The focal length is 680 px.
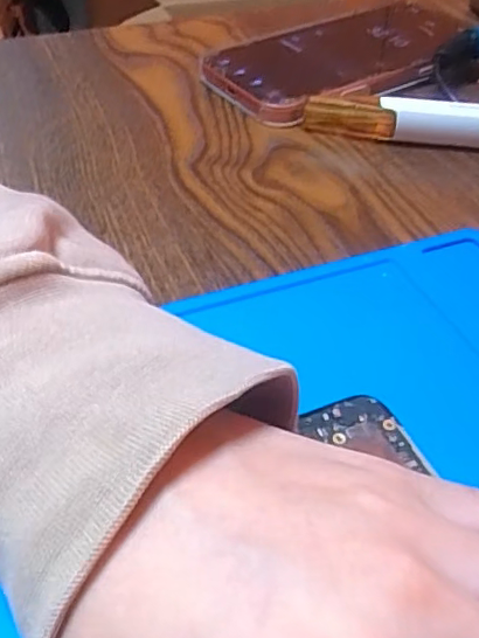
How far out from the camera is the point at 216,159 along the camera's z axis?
1.022ft

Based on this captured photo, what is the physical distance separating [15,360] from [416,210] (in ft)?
0.620

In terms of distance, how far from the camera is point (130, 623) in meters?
0.123

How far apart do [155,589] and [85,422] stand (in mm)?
35

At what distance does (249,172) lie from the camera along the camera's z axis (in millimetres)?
301

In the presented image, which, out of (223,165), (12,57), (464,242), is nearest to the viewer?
(464,242)

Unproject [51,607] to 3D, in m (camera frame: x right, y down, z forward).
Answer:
(-0.035, 0.053, 0.131)

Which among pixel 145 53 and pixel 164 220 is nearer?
pixel 164 220

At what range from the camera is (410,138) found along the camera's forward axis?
1.056ft

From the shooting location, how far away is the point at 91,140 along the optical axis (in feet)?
1.067

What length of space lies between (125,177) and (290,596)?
0.222m

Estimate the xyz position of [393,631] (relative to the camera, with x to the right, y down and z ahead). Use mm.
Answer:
(25, 50, 112)

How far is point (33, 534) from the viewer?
5.25 inches

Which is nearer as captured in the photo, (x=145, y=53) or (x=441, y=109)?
(x=441, y=109)

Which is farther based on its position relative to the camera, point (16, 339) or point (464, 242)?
point (464, 242)

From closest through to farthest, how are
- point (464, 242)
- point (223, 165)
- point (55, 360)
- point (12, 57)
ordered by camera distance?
1. point (55, 360)
2. point (464, 242)
3. point (223, 165)
4. point (12, 57)

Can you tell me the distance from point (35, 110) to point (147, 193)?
0.356 feet

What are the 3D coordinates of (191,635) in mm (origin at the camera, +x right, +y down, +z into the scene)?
(-8, 53, 117)

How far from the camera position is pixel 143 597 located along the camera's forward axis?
0.124m

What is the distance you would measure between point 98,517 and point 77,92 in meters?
0.285

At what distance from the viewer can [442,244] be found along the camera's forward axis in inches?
10.31

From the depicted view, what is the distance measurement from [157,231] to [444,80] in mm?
207

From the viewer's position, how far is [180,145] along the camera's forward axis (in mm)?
320
